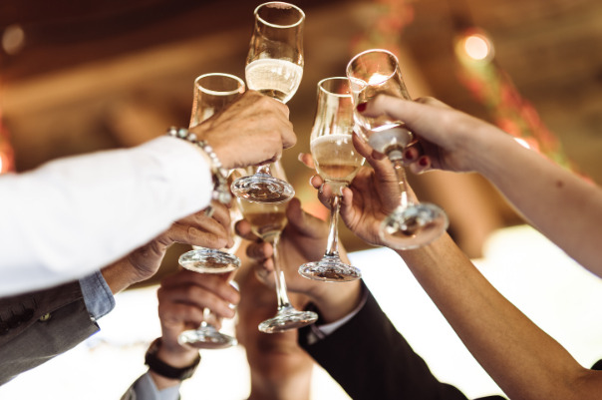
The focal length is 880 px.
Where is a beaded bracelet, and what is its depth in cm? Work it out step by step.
Position in the image: (215, 164)
Edges: (182, 128), (231, 199)
Span in pixels = sqrt((231 - 182)**2 + (199 - 128)**2) = 86 px
Real span ~ 7.5 cm
Depth = focal length * real span / span in pixels = 880 * 7.5 / 86 = 76.7 cm
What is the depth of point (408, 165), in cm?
80.6
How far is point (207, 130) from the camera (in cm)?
79.1
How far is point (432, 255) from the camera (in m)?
0.893
